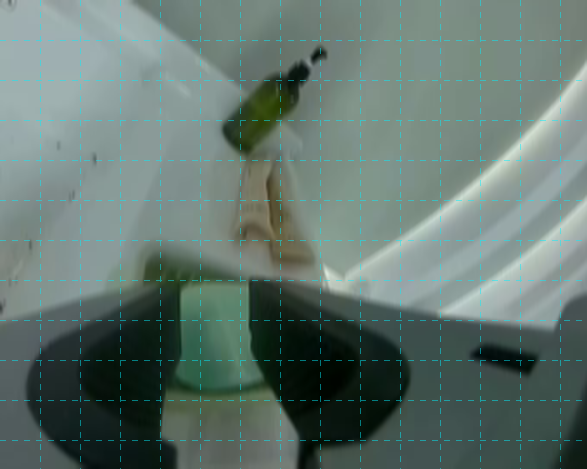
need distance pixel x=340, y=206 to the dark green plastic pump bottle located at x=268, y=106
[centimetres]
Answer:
61.4 cm
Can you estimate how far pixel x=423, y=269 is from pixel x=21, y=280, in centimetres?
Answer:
113.9 cm
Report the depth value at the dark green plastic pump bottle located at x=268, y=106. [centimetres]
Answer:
32.2 cm
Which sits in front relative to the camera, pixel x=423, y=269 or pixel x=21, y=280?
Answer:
Pixel x=21, y=280
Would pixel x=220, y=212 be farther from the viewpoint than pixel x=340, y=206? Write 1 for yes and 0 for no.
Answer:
0
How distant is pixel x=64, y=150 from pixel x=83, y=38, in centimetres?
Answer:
14.5 cm
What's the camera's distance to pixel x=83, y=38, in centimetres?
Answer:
17.7 cm
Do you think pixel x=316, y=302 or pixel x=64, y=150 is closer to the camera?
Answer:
Pixel x=316, y=302
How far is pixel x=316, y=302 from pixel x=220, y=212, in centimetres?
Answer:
18.6 cm
